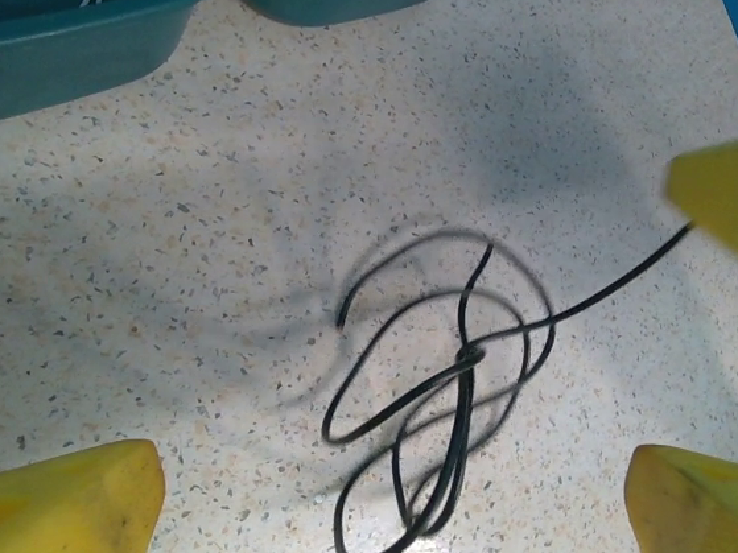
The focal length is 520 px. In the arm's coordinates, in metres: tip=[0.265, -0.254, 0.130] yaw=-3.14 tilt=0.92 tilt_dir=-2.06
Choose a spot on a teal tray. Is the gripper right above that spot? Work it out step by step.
Teal tray: pixel (34, 58)
Where the gripper would land: (228, 456)
Error right in the image ~ -0.078 m
Error up in the image ~ 0.107 m
Image right, in the arm's axes = (cos(yaw), sin(yaw)) = (cos(-3.14), sin(-3.14)) = (-1.000, -0.002)
Image up, in the arm's axes = (-sin(yaw), cos(yaw)) = (0.002, -1.000)
Move = error right * image right + error up * image up = -0.078 * (-1.000, -0.002) + 0.107 * (0.002, -1.000) = (0.078, -0.107) m
Target = tip + move = (0.265, -0.254) + (0.078, -0.107) = (0.343, -0.361) m
Length of the move = sqrt(0.078**2 + (-0.107)**2) = 0.132 m
Lined up (within 0.02 m)? 0.132 >= 0.02, so no
